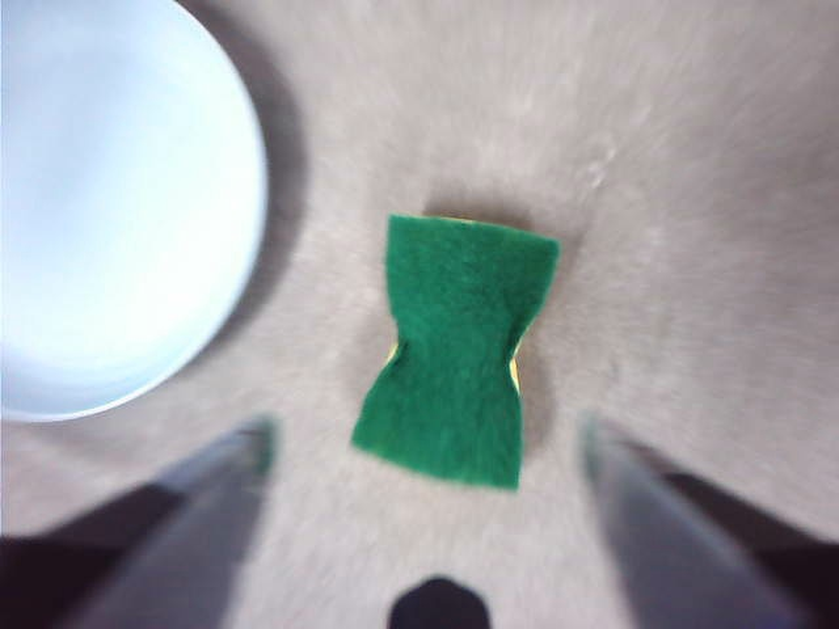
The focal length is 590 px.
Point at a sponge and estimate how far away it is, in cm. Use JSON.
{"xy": [454, 349], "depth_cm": 22.6}
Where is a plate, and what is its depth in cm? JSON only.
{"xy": [112, 198], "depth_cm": 28.2}
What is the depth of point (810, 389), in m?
0.240
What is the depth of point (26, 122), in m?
0.289
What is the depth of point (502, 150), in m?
0.261
